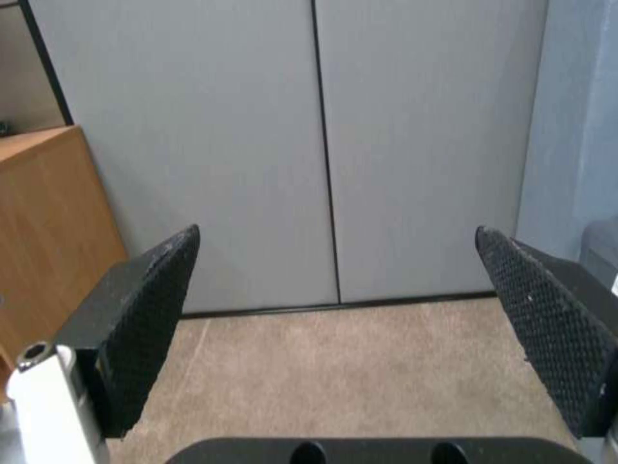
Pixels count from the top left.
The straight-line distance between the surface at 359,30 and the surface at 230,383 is 60.8 centimeters.
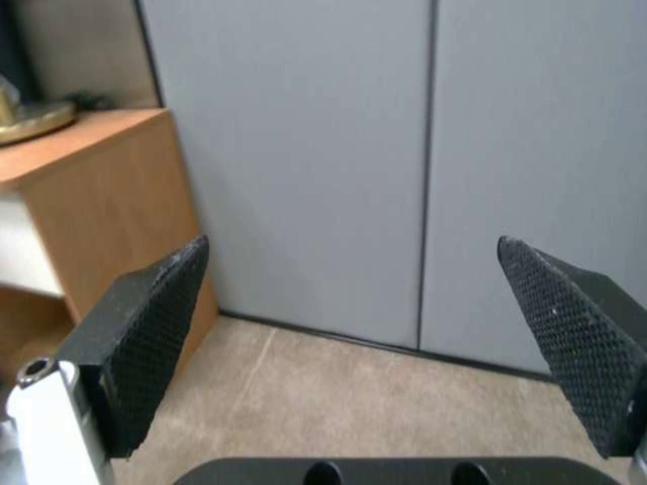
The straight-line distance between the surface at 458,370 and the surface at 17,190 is 82.2 centimeters.
